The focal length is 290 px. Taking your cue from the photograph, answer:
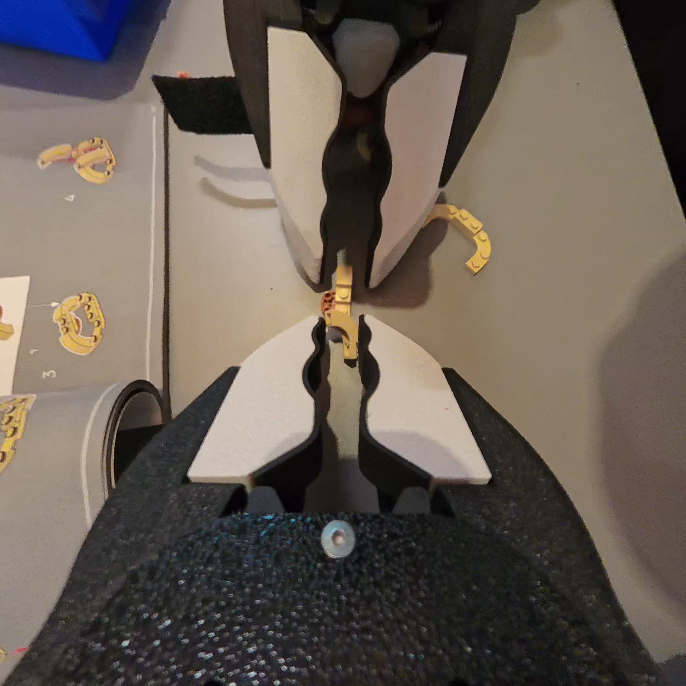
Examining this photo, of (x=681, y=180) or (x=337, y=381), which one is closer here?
(x=337, y=381)

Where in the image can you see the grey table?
(538, 334)

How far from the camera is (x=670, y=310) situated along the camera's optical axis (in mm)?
166

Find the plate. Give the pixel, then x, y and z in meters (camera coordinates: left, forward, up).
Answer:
(343,293), at (0.000, 0.150, 0.026)

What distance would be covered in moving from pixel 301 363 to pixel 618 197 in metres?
0.229

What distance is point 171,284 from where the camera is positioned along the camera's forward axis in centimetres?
15.7

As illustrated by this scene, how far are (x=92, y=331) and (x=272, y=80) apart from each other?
0.462ft

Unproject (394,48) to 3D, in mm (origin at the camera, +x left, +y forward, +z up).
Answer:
(-20, 113, 116)

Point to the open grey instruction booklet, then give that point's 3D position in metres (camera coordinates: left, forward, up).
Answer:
(74, 241), at (0.146, 0.156, 0.055)

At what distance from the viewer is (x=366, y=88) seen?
0.422ft

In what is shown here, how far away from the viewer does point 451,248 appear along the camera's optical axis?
16.9cm

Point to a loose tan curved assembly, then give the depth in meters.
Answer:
(469,230), 0.166 meters

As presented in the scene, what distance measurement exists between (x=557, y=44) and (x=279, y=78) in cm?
24.0

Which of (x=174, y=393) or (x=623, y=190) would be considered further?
(x=623, y=190)

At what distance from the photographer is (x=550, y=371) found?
155 millimetres

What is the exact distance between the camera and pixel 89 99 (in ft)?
0.594

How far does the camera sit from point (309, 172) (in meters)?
0.118

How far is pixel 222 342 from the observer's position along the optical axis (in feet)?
0.496

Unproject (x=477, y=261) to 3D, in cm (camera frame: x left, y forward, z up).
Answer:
(-7.6, 16.3, 4.6)

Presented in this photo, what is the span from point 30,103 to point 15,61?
0.036 meters

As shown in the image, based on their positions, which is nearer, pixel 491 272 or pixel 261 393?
pixel 261 393
